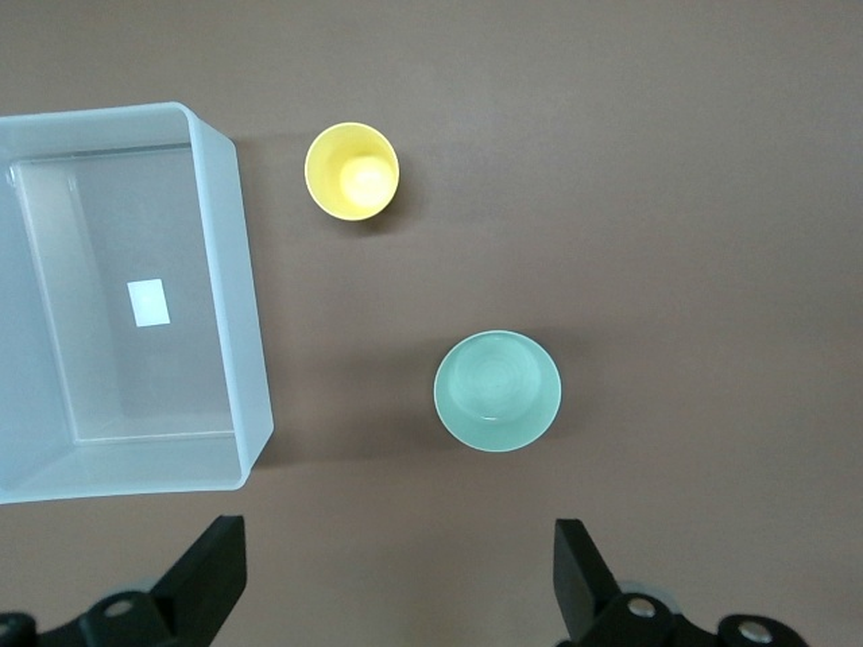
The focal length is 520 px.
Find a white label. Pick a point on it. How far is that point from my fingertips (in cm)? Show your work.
Where the fingertips would meet: pixel (402, 526), depth ≈ 16.4 cm
White label: pixel (144, 293), depth ≈ 53.2 cm
Ahead = object depth - fingertip depth = 53.2 - 16.4 = 36.8 cm
Right of the fingertips ≈ -28.8 cm
Down from the fingertips ≈ -9.9 cm
Straight-line distance = √(ahead² + right² + down²) = √(36.8² + (-28.8)² + (-9.9)²) = 47.8 cm
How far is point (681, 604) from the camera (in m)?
0.598
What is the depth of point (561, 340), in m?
0.535
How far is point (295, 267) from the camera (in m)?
0.525
